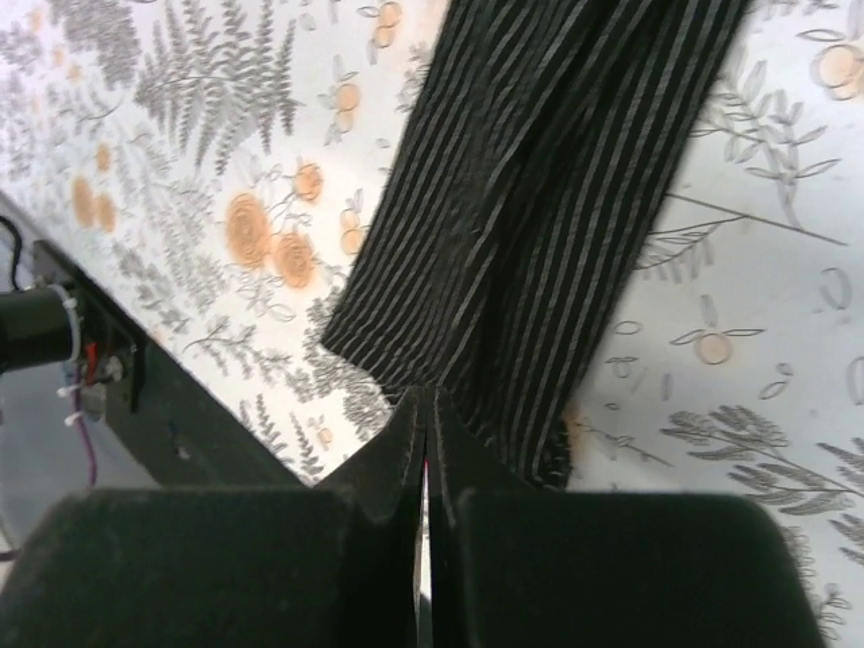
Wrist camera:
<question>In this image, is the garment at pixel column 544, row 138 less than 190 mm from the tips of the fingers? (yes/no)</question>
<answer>yes</answer>
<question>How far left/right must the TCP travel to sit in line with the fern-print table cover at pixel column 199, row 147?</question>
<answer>left: 132 mm</answer>
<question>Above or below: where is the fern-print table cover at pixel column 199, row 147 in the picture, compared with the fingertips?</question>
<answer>above</answer>
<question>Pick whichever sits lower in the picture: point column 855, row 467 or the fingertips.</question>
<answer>point column 855, row 467</answer>
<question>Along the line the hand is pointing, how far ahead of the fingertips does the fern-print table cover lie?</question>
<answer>about 189 mm</answer>
